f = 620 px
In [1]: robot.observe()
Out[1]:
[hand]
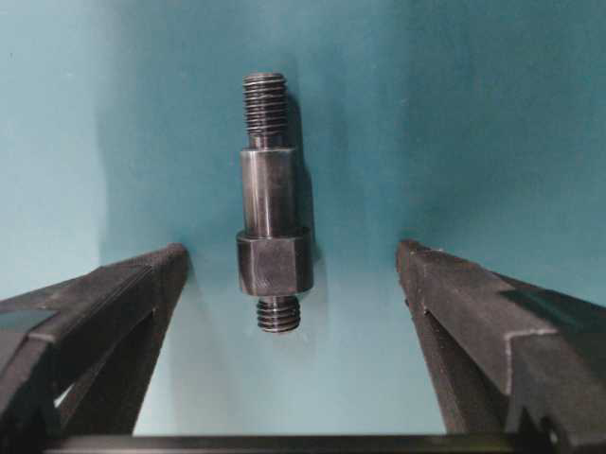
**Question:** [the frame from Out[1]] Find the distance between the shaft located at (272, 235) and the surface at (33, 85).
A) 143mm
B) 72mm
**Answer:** B) 72mm

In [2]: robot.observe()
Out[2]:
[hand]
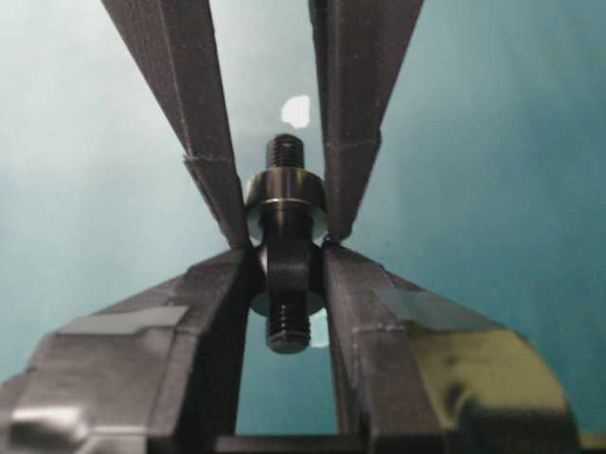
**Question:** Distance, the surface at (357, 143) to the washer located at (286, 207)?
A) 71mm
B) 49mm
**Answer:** B) 49mm

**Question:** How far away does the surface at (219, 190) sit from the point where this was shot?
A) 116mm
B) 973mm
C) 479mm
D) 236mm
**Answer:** A) 116mm

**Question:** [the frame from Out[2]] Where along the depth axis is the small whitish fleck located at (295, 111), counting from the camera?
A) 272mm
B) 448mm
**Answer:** A) 272mm

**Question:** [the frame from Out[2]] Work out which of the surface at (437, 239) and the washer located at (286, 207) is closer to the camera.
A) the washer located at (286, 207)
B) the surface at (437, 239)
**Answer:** A) the washer located at (286, 207)

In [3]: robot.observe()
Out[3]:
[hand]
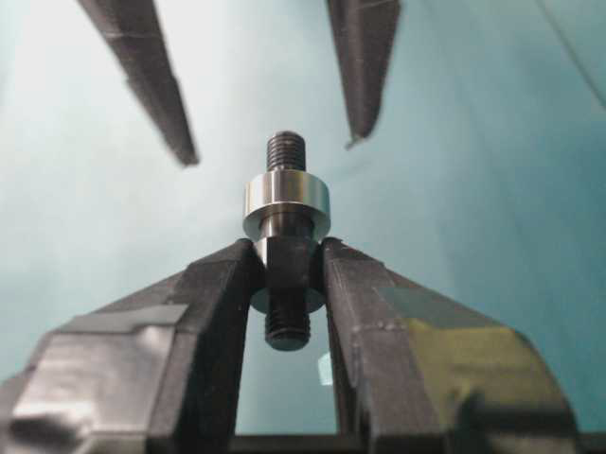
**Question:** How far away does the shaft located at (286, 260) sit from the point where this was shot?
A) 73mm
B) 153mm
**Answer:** B) 153mm

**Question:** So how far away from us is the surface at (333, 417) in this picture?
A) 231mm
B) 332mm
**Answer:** A) 231mm

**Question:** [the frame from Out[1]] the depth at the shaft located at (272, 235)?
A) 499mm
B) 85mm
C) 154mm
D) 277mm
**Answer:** C) 154mm

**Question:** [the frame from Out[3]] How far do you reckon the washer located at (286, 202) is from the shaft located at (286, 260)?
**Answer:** 15mm

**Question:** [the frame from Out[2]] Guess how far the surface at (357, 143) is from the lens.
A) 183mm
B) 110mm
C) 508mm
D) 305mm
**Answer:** B) 110mm

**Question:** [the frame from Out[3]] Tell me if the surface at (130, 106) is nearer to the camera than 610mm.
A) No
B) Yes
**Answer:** B) Yes

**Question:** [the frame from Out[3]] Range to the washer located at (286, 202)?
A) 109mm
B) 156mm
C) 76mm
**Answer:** B) 156mm

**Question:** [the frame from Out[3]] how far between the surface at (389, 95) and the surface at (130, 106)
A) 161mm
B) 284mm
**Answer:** A) 161mm

